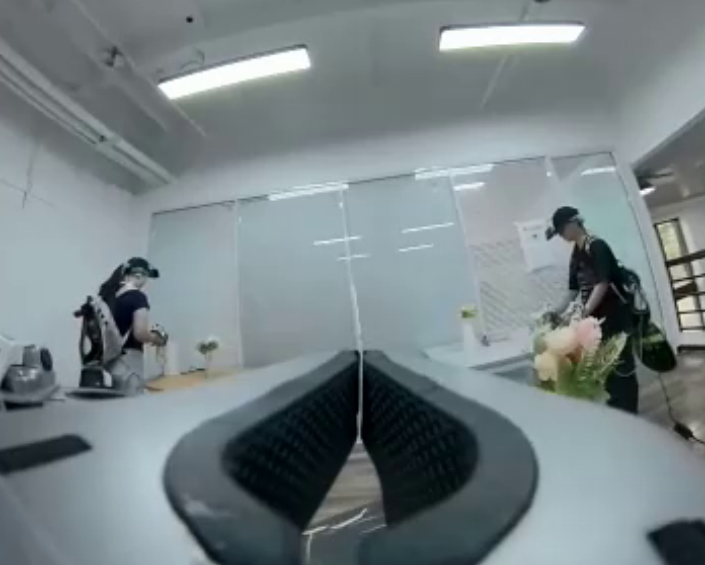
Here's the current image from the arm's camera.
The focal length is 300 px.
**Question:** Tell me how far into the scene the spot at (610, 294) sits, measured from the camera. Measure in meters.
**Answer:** 1.547

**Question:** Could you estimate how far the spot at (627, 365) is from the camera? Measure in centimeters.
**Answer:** 147.8

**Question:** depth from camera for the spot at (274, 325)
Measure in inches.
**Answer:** 113.3

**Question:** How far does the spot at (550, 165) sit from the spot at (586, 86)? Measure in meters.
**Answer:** 1.427

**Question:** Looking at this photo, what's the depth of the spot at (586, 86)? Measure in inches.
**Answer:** 105.0

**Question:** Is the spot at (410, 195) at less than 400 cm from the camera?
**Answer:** Yes.

